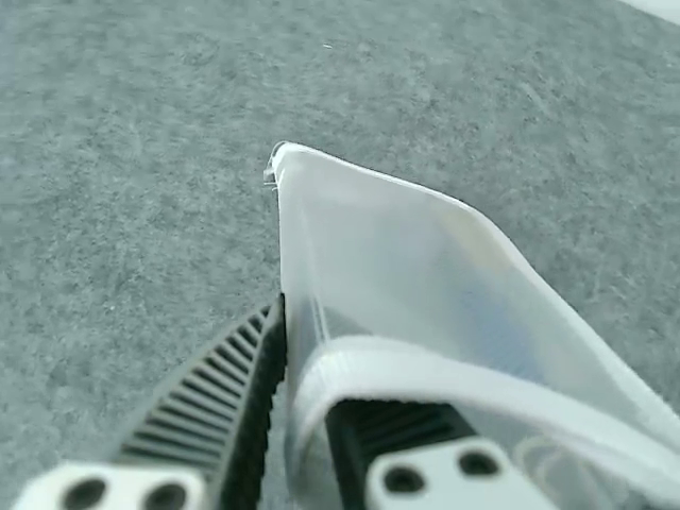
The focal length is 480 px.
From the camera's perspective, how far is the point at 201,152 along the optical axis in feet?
0.94

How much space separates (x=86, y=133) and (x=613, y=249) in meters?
0.33

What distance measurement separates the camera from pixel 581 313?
0.948ft

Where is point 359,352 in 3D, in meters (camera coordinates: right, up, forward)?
(0.004, -0.020, 0.101)

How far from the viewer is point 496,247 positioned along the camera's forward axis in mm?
294

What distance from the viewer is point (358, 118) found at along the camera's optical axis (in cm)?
30.9

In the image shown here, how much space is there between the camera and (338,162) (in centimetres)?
29.6

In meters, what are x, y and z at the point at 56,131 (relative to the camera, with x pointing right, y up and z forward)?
(-0.163, 0.073, 0.278)

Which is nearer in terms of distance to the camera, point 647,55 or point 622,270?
point 622,270

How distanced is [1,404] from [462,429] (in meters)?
0.24

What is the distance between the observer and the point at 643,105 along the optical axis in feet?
1.15

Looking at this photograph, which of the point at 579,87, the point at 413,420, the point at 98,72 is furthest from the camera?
the point at 579,87

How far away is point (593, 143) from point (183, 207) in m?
0.27

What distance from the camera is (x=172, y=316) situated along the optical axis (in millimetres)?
254

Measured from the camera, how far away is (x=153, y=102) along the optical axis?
29.3 cm

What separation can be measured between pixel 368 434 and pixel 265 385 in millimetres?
29

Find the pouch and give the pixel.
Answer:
(425, 276)

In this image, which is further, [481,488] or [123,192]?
[123,192]
